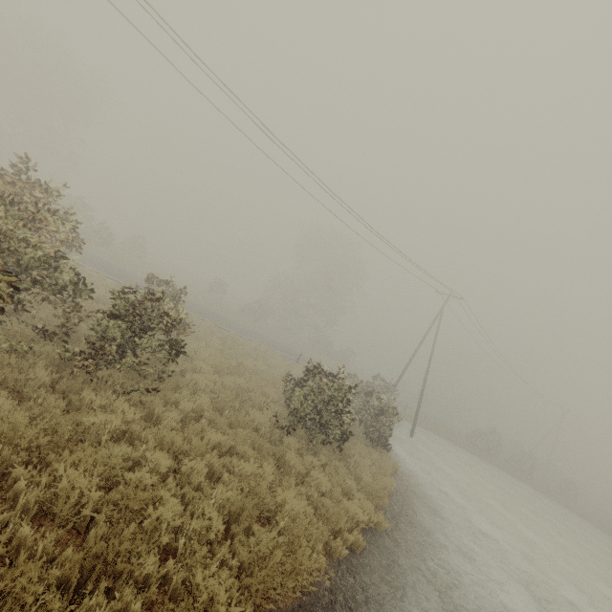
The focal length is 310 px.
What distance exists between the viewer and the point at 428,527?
988 cm

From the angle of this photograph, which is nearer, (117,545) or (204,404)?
(117,545)

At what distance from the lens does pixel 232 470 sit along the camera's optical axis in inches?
258

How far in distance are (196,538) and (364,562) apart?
160 inches

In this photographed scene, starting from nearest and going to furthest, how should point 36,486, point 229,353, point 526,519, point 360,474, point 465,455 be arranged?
point 36,486 < point 360,474 < point 229,353 < point 526,519 < point 465,455

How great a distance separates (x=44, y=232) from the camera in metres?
6.15

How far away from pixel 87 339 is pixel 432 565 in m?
9.96

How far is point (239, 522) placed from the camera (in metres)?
5.14

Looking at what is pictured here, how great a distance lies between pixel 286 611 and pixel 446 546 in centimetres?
725

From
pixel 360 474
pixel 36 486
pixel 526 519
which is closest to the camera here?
pixel 36 486

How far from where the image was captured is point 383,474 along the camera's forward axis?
10969 mm

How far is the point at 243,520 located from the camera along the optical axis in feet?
17.2

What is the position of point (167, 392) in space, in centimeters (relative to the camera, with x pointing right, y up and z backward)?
(-343, -215, -759)

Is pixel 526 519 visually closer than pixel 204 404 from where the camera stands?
No

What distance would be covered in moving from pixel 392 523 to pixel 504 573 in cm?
472

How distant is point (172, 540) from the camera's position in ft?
14.2

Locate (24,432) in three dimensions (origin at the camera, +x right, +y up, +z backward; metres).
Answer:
(-3.85, -1.73, -4.19)

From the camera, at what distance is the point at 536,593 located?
9.82 metres

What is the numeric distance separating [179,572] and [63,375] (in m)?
4.63

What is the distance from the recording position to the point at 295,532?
533 cm

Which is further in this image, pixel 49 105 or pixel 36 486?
pixel 49 105
